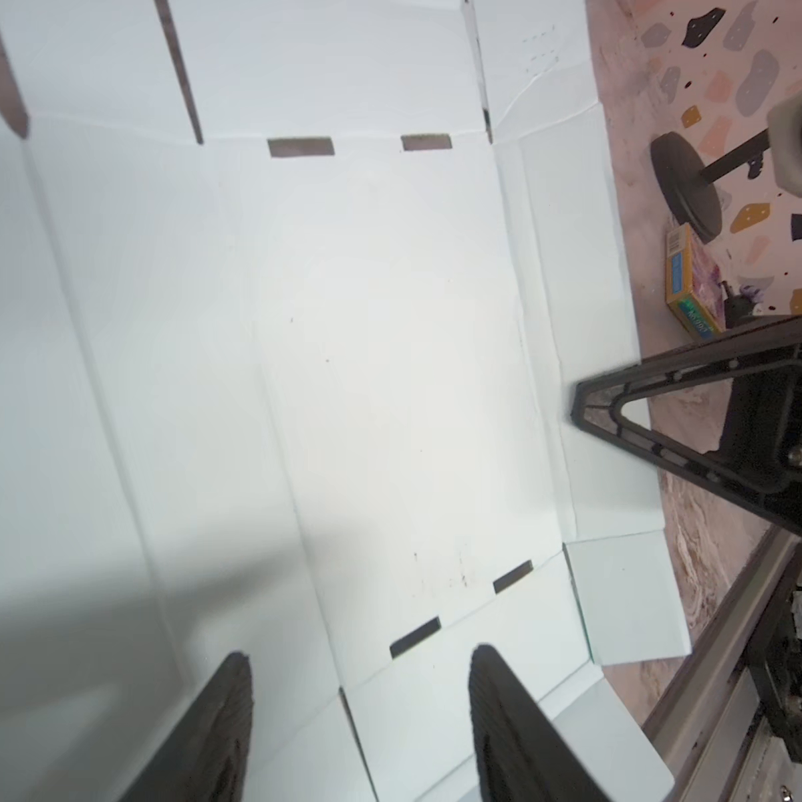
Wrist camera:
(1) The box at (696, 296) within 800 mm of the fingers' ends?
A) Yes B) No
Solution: A)
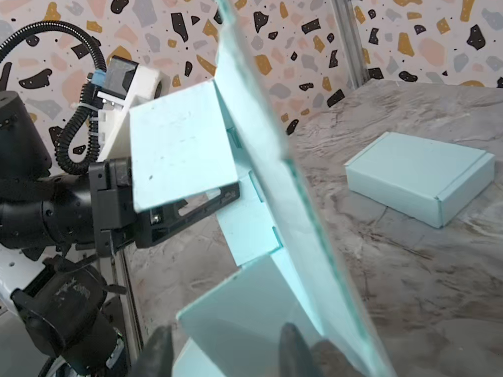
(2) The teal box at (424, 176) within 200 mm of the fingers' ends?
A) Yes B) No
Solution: B)
